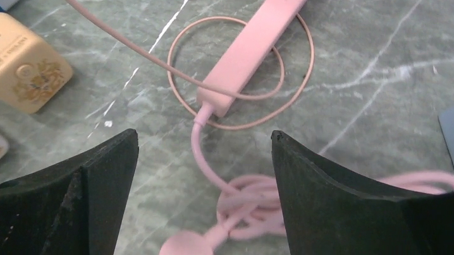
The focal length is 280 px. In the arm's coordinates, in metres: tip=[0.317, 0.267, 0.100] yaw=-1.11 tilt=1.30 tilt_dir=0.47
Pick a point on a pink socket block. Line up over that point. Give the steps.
Pink socket block: at (230, 74)
Going straight down, the gripper lands at: (211, 165)
Error right in the picture ≈ 0.016 m
Error up in the picture ≈ 0.064 m
Picture right, in the arm's axes = (cos(yaw), sin(yaw)) = (cos(-1.11), sin(-1.11)) = (0.445, -0.896)
Picture up, in the arm's axes = (-sin(yaw), cos(yaw)) = (0.896, 0.445)
Move = error right × picture right + error up × picture up = 0.016 × (0.445, -0.896) + 0.064 × (0.896, 0.445) = (0.064, 0.014) m
New position = tip + move = (0.317, 0.267) + (0.064, 0.014) = (0.381, 0.281) m
Distance to move = √(0.064² + 0.014²) = 0.066 m
Lined up already (within 0.02 m)? 0.066 ≥ 0.02, so no
